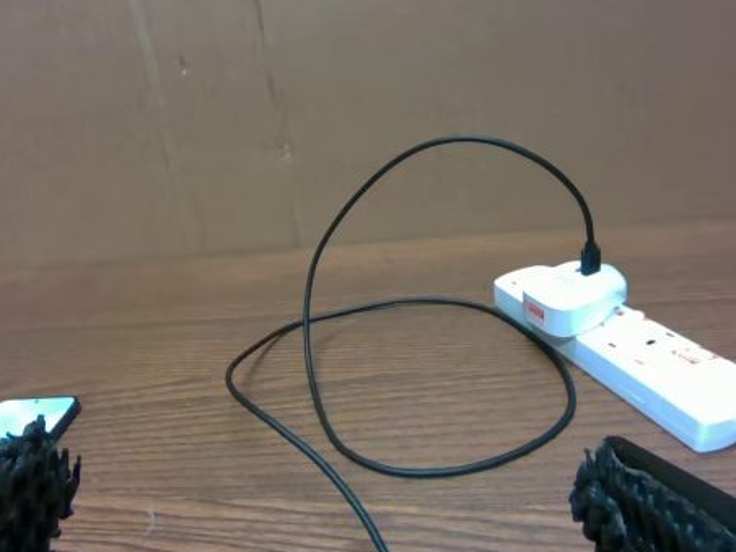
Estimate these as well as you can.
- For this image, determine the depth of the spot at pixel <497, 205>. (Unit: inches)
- About 24.1 inches.
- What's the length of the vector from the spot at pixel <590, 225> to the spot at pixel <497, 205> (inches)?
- About 9.2 inches.
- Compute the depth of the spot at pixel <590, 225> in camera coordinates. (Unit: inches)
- About 15.1 inches.
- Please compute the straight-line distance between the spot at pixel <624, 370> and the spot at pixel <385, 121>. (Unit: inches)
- About 14.2 inches.
